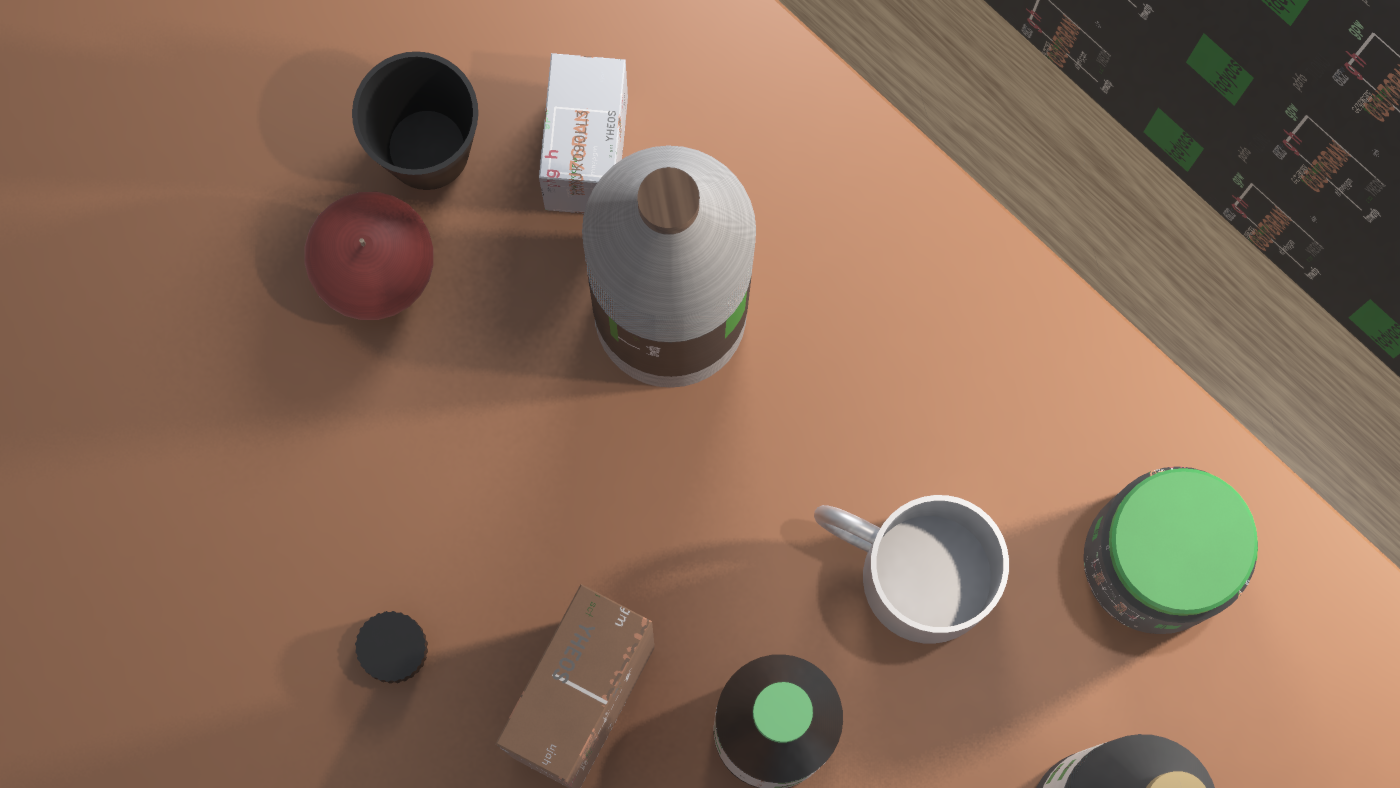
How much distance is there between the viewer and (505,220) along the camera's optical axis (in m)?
1.868

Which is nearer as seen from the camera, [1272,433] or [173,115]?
[173,115]

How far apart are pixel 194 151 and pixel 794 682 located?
49.4cm

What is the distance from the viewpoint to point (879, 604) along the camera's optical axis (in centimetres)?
178.0

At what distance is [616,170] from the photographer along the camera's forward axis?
1.626 meters

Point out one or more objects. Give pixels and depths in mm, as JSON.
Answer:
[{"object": "cup", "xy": [417, 118], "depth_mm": 1872}]

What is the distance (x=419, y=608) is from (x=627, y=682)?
16.4 cm

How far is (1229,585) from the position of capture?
5.691ft

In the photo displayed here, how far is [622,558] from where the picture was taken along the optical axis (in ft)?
6.031

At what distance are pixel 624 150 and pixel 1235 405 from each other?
103.5 centimetres

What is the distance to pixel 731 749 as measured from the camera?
1.684 m

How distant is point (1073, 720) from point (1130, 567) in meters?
0.130

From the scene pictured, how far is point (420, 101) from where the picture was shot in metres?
1.858

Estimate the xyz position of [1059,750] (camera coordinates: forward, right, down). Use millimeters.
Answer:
(1823, 203, 201)

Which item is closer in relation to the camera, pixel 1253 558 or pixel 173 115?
pixel 1253 558

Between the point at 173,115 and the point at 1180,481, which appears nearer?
the point at 1180,481

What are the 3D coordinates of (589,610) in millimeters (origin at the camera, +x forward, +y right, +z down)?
(1651, -57, 111)

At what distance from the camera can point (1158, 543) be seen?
1.738 meters
